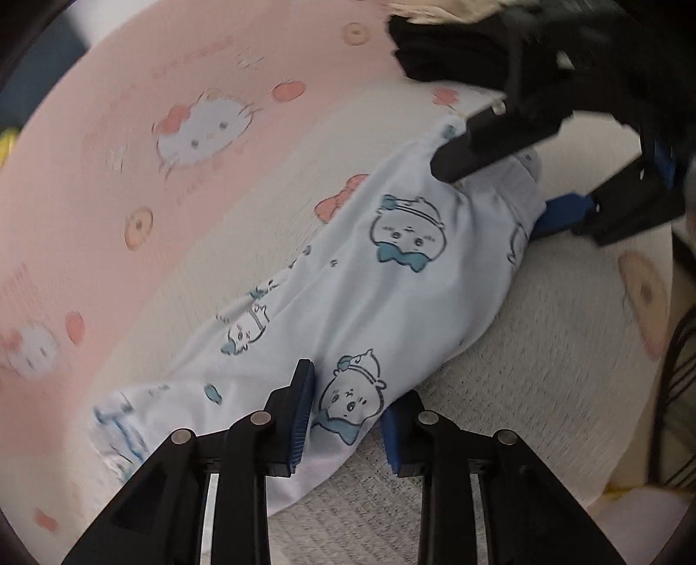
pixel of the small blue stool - No small blue stool in this image
